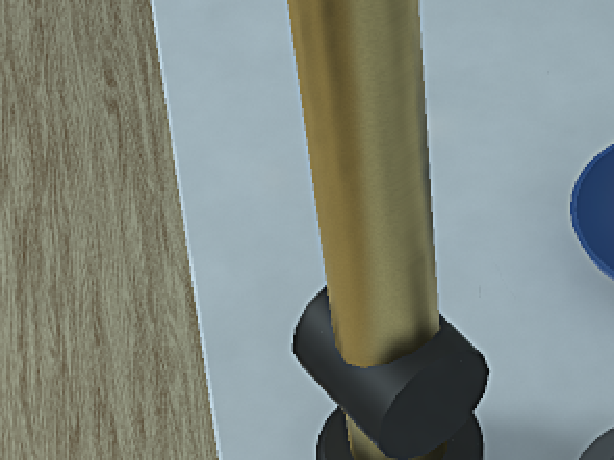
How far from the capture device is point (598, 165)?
34.18 inches

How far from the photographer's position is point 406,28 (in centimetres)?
55.4

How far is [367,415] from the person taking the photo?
0.679m

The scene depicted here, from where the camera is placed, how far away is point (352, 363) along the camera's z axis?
0.683 metres

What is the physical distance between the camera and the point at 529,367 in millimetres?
817
